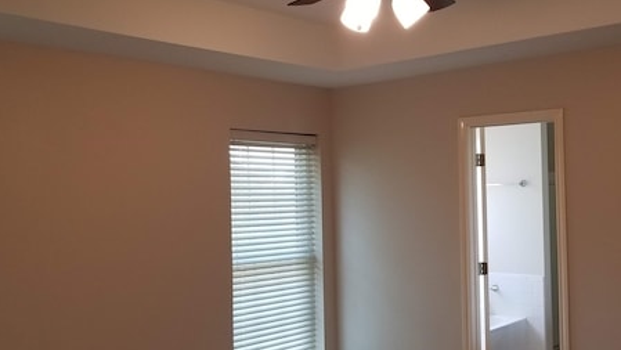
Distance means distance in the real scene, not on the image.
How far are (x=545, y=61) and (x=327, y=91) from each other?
1690 millimetres

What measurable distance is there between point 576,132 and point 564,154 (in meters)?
0.14

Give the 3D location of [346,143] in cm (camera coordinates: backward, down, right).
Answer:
(-514, -24, 27)

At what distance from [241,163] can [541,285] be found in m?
2.82

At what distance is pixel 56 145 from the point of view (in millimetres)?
3731

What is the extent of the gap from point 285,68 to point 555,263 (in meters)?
3.20

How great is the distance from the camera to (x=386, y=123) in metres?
4.89

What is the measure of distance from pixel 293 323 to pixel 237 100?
64.8 inches

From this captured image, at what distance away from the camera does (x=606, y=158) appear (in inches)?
152

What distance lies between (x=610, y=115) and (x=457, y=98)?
40.0 inches

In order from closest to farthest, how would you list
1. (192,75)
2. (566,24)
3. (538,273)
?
(566,24)
(192,75)
(538,273)

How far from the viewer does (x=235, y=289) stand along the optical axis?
4.59 meters

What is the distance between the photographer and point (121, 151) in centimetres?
400

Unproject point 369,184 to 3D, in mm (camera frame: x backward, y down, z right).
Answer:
(-4989, 70, 432)

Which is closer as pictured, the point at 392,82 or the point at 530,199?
the point at 392,82

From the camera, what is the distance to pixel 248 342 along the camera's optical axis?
183 inches

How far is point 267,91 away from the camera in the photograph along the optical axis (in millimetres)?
4788

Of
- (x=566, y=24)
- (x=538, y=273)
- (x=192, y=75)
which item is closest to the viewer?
(x=566, y=24)

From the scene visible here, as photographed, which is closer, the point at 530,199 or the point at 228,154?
the point at 228,154

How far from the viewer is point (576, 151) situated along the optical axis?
3968 millimetres

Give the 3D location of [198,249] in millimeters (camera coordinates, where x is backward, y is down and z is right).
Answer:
(-4351, 468, -698)

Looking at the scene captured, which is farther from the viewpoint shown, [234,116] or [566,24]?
[234,116]

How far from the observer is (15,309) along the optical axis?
354 centimetres
